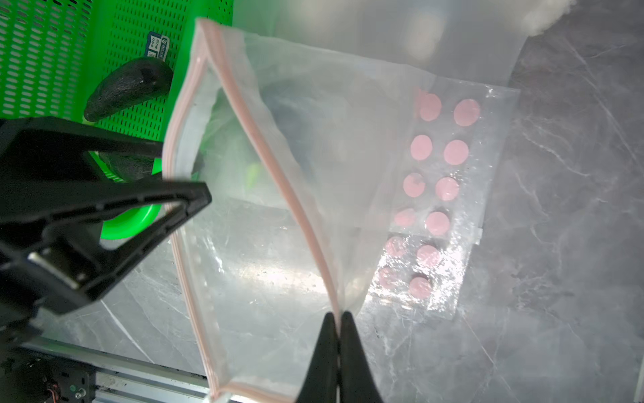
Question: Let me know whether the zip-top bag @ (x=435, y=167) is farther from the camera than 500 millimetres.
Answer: No.

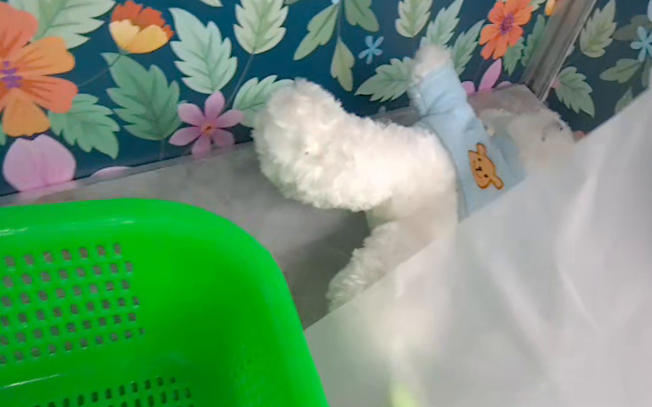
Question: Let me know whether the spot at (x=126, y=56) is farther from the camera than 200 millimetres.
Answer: Yes.

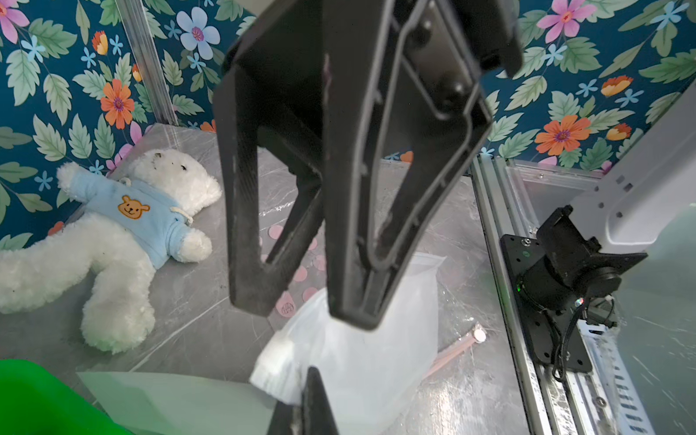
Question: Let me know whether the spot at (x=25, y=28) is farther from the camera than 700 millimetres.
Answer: No.

